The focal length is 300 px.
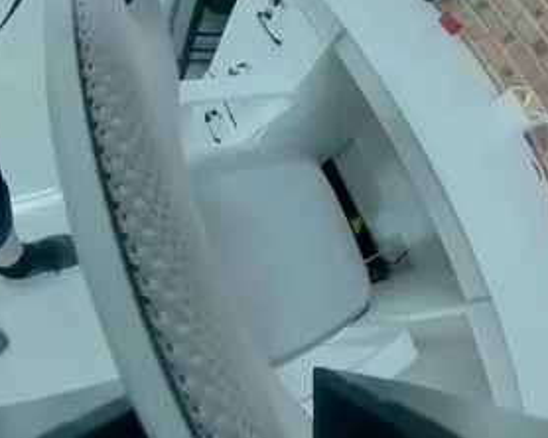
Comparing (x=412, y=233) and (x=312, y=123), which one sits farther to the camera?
(x=412, y=233)

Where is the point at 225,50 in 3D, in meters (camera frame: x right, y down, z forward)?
(-0.127, -0.466, 0.754)

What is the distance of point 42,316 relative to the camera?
2.077 ft

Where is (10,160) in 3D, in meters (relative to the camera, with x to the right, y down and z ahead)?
(-0.819, -0.191, 0.729)

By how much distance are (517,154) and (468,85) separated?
0.625ft

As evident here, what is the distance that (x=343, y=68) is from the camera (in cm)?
59.2

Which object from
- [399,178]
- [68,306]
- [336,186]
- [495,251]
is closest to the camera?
[495,251]

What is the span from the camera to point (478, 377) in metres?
0.56

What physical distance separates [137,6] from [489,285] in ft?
1.52

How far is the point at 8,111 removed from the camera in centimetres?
76.7

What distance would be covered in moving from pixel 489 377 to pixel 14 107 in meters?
1.44

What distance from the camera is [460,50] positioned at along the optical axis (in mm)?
659

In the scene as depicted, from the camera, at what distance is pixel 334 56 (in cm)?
53.5

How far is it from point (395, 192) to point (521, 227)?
519mm

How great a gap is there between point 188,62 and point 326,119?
23.68 inches

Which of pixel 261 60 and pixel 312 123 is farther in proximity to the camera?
pixel 312 123

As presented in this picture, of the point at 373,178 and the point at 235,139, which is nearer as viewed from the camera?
the point at 235,139

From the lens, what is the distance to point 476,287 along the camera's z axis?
1.319ft

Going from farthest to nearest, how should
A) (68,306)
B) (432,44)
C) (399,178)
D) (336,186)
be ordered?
1. (336,186)
2. (399,178)
3. (68,306)
4. (432,44)

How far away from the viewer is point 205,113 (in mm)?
883

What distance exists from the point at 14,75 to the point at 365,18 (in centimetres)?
117.2

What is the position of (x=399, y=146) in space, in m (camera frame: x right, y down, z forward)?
(0.202, -0.116, 0.461)

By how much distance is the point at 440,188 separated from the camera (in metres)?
0.41
